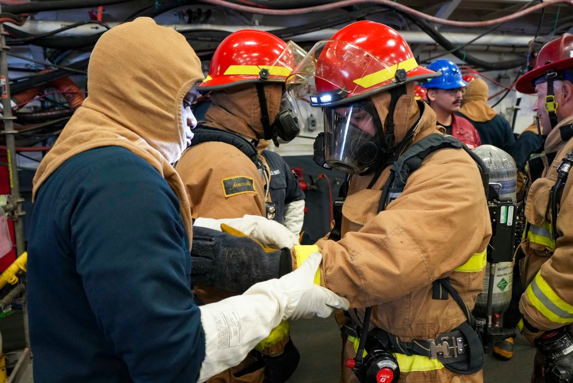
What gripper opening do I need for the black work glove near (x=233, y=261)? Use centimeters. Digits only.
11.2
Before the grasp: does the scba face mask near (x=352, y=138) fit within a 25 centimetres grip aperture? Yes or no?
Yes
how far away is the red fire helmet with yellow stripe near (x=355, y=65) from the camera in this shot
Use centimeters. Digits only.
114.3
